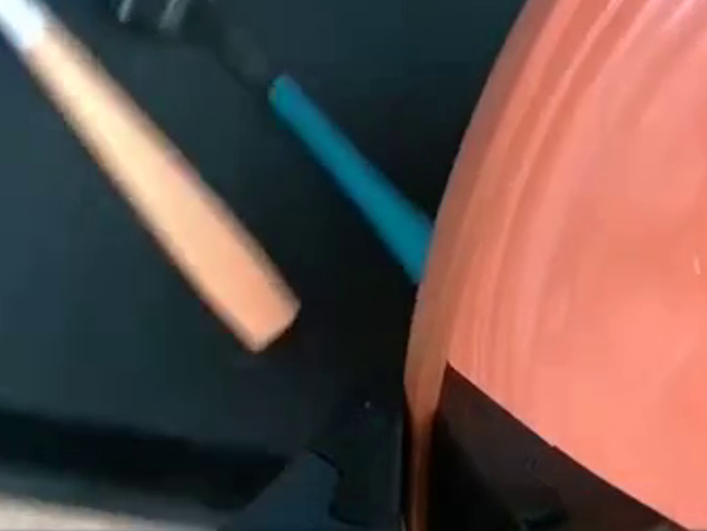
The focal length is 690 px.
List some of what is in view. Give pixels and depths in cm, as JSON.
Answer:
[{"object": "blue-handled spoon", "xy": [291, 105], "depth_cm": 21.9}]

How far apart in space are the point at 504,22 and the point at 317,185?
0.086 m

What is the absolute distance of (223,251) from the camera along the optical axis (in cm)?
21.5

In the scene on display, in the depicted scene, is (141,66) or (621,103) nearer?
(621,103)

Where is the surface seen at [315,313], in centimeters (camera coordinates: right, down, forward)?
(-1.3, 1.6, 22.5)

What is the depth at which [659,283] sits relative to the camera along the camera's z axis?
6.09 inches

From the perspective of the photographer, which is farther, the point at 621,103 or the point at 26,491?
the point at 26,491

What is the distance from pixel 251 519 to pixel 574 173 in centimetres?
10.6

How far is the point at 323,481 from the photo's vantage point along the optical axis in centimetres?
6.6

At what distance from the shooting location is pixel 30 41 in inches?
7.82

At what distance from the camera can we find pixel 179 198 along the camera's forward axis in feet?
0.690

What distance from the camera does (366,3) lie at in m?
0.224

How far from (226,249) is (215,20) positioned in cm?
7.1

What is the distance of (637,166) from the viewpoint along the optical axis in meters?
0.146

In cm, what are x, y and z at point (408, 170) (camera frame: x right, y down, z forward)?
(1.8, -3.1, 23.1)

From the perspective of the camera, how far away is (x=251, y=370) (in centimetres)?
22.0

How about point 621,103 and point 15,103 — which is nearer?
point 621,103

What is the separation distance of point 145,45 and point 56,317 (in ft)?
0.283
